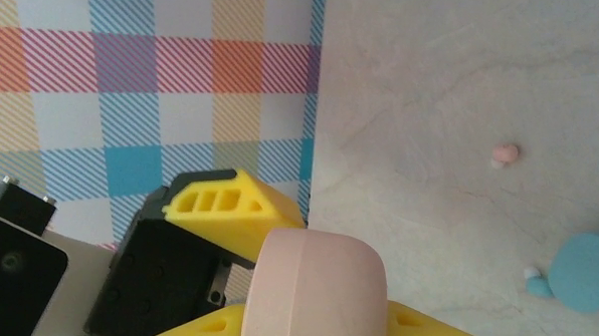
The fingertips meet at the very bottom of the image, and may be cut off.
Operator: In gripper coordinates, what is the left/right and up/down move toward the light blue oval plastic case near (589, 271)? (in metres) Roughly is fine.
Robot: It's 0.19 m right and 0.10 m down in the gripper's frame.
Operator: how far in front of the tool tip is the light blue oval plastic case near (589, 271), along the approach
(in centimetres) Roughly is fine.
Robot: Around 14 cm to go.
